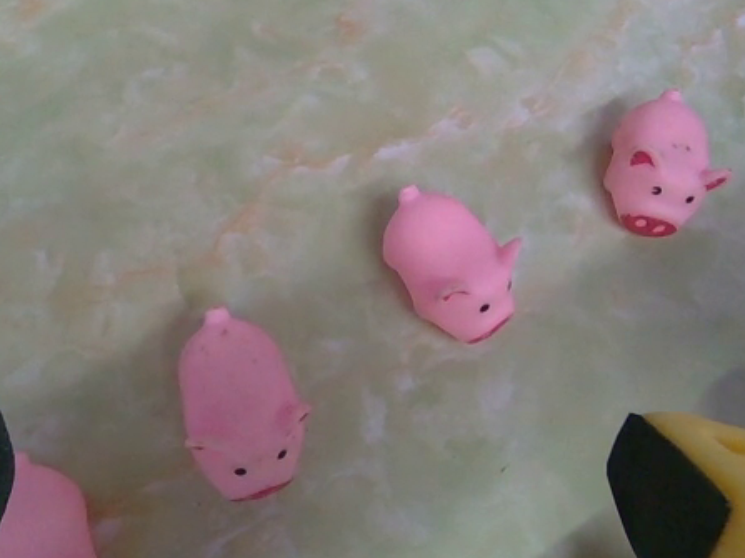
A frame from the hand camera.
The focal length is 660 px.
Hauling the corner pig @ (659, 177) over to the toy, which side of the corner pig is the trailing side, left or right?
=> right
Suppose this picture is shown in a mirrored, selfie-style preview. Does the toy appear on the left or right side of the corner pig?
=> right
